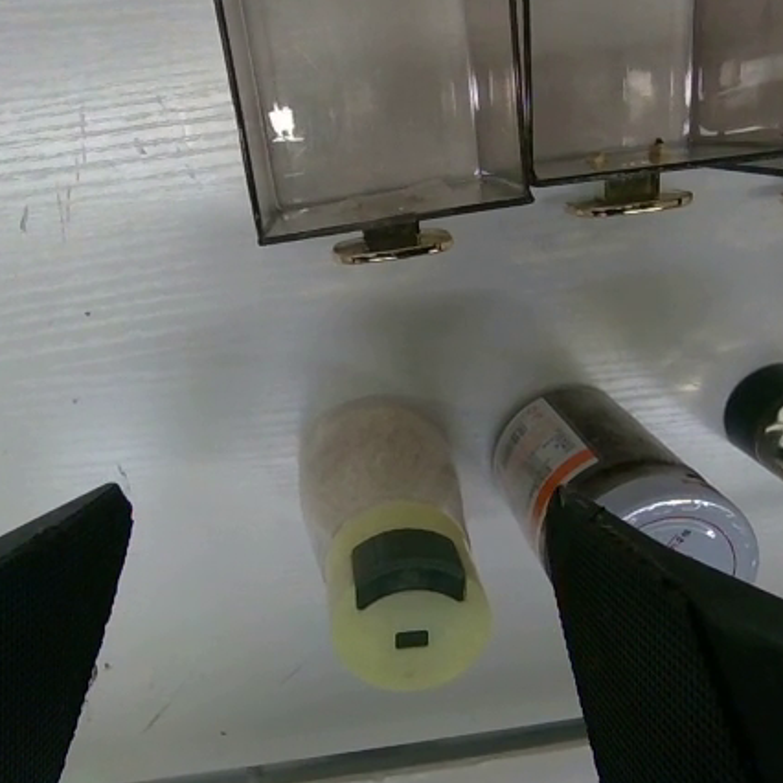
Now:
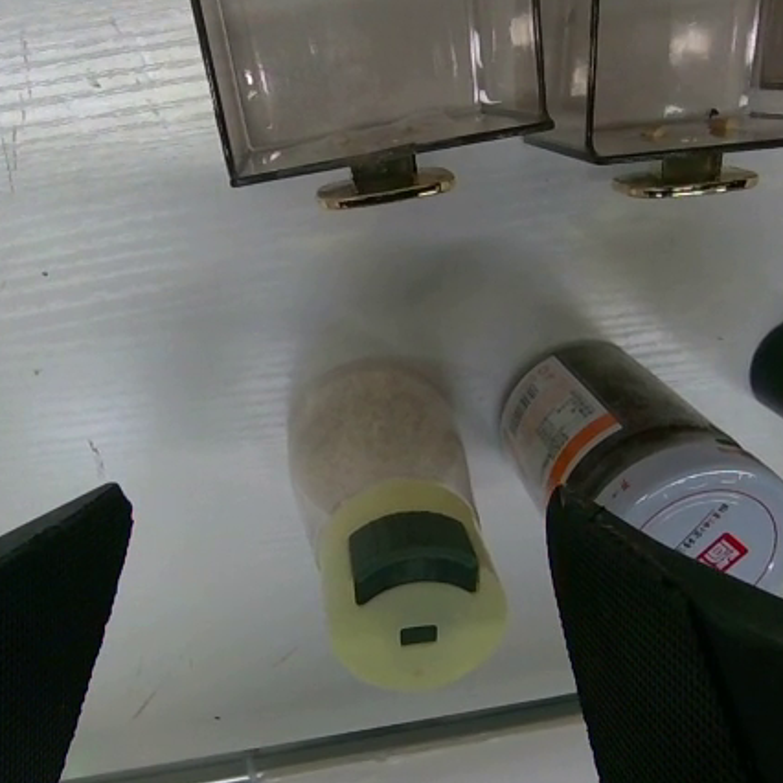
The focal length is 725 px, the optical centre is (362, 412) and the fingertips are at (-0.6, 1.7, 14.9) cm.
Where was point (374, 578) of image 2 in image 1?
[373, 585]
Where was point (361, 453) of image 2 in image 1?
[365, 480]
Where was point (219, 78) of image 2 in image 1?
[251, 149]
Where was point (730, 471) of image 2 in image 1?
[695, 501]
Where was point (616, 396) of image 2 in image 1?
[595, 433]
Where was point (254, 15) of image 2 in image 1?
[285, 95]
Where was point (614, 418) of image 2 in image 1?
[592, 452]
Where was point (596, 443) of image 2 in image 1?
[575, 475]
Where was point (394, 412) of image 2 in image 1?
[395, 445]
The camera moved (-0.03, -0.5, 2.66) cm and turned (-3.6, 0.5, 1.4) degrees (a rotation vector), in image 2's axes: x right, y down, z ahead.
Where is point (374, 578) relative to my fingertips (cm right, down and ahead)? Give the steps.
Same point in image 1: (373, 585)
Lens distortion: small
Corrected for the turn = (373, 585) rotated by (3.6, -0.5, -1.4) degrees = (370, 537)
Disparity in y = 537 - 578 = -41 px
Pixels from centre = 537 - 412 = 125 px
Depth = (focal length * move down - pixels from centre * move ahead) / disparity = (725 * (-0.5) - 125 * 2.66) / (-41) = (-362.5 - 332.5) / (-41) = -695 / (-41) = 17.0 cm
Right of the camera = (x - centre x) * depth / focal length = (374 - 362) * 17.0 / 725 = 0.3 cm
Down from the camera = (y - centre y) * depth / focal length = (578 - 412) * 17.0 / 725 = 3.9 cm
Offset = (right, down, depth) - fingertips = (0.3, 3.9, 17.0) - (-0.6, 1.7, 14.9) = (0.9, 2.2, 2.1) cm
Between the fingers? no
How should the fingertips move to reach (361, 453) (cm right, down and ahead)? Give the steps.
Same point in image 1: (365, 480)
Lens distortion: small
Corrected for the turn = (365, 480) rotated by (3.6, -0.5, -1.4) degrees = (360, 434)
Disparity in y = 434 - 453 = -19 px
Pixels from centre = 434 - 412 = 22 px
Depth = (focal length * move down - pixels from centre * move ahead) / disparity = (725 * (-0.5) - 22 * 2.66) / (-19) = (-362.5 - 58.52) / (-19) = -421.02 / (-19) = 22.2 cm
Right of the camera = (x - centre x) * depth / focal length = (361 - 362) * 22.2 / 725 = 0.0 cm
Down from the camera = (y - centre y) * depth / focal length = (453 - 412) * 22.2 / 725 = 1.3 cm
Offset = (right, down, depth) - fingertips = (0.0, 1.3, 22.2) - (-0.6, 1.7, 14.9) = (0.6, -0.4, 7.3) cm
Between the fingers? no
